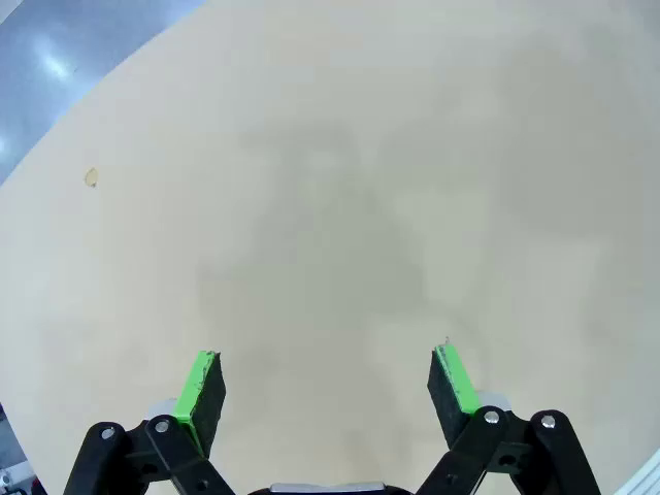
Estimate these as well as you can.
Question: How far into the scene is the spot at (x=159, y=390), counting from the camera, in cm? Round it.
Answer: About 26cm

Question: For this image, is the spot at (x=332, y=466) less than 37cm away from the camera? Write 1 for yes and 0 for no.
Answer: 1

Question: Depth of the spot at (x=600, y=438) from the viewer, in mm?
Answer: About 220mm

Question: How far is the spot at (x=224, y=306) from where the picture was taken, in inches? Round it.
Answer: About 10in

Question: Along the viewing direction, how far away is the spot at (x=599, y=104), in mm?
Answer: About 253mm

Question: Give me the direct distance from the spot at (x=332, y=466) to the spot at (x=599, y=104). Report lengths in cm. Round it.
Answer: About 37cm

